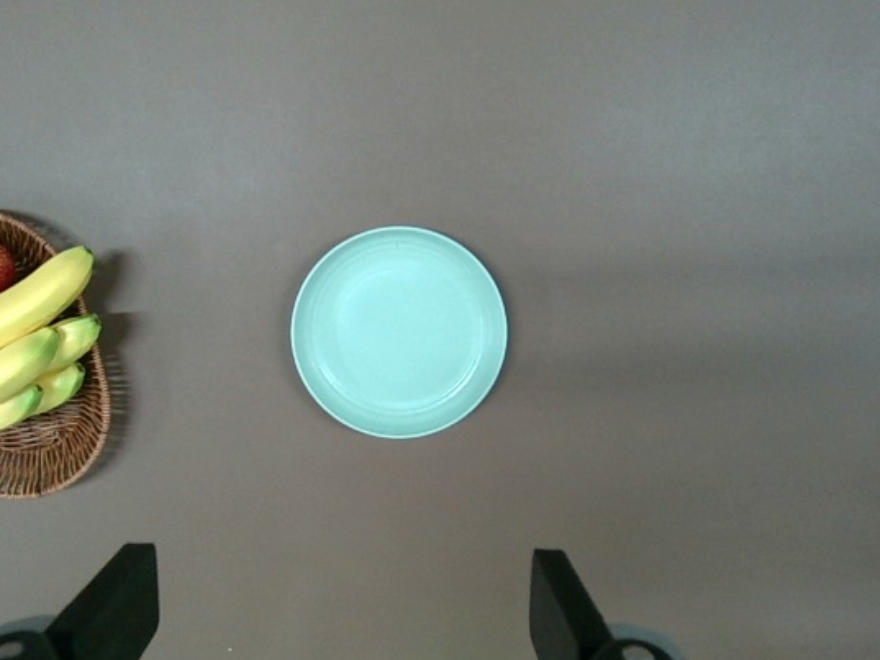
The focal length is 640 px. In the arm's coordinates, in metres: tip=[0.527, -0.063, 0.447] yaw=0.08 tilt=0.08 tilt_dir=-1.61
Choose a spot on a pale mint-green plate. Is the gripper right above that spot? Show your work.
Pale mint-green plate: pixel (400, 321)
Going straight down, the gripper lands at: (379, 333)
Error right in the picture ≈ 0.021 m
Error up in the picture ≈ 0.011 m
Picture right, in the arm's axes = (cos(yaw), sin(yaw)) = (cos(0.08), sin(0.08)) = (0.997, 0.080)
Picture up, in the arm's axes = (-sin(yaw), cos(yaw)) = (-0.080, 0.997)
Move = error right × picture right + error up × picture up = 0.021 × (0.997, 0.080) + 0.011 × (-0.080, 0.997) = (0.020, 0.013) m
Target = tip + move = (0.527, -0.063) + (0.020, 0.013) = (0.547, -0.050) m
Distance to move = √(0.020² + 0.013²) = 0.024 m
Lined up (within 0.02 m)? 0.024 ≥ 0.02, so no
